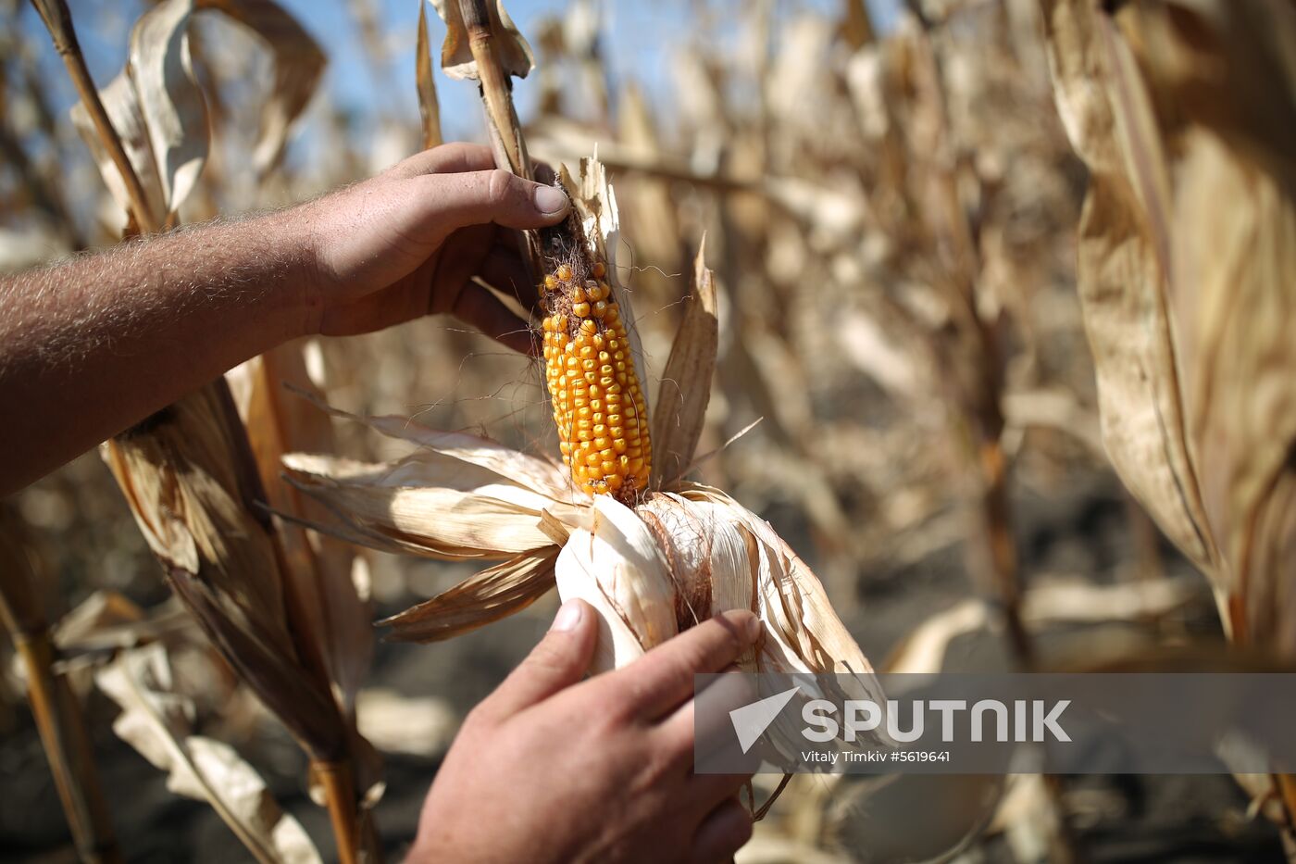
The estimated distance from the stem of corn plant located at (67,749) to the corn cob located at (593,376) is 489 mm.
The corn cob located at (593,376) has a width of 42 mm.
The corn cob located at (593,376) appears at a camera distance of 441 mm.
